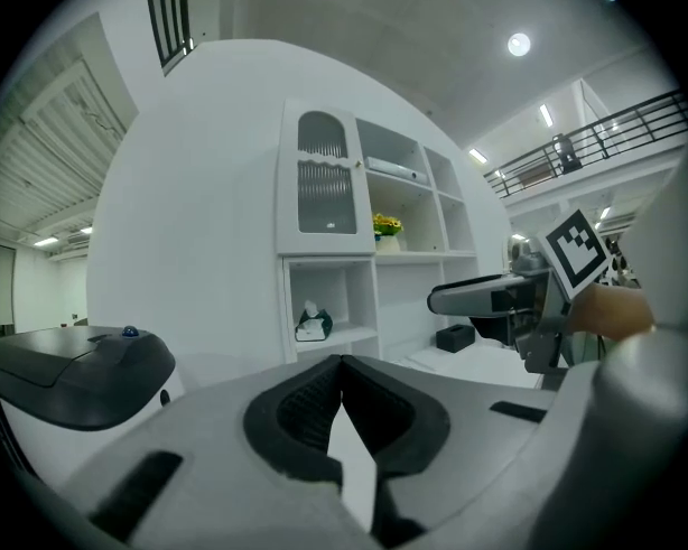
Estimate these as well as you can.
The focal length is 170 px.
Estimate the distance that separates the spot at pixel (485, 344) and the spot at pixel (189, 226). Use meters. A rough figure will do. Somewhere around 1.58m.
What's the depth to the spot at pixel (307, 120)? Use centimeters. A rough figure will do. Somewhere near 49cm.
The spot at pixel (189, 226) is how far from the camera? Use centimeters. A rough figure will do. Estimated at 54cm.
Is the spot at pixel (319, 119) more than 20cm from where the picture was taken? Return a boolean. true
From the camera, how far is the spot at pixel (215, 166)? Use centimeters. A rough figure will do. That's 58cm.
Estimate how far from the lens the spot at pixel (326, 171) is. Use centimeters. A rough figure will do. 50cm, roughly.
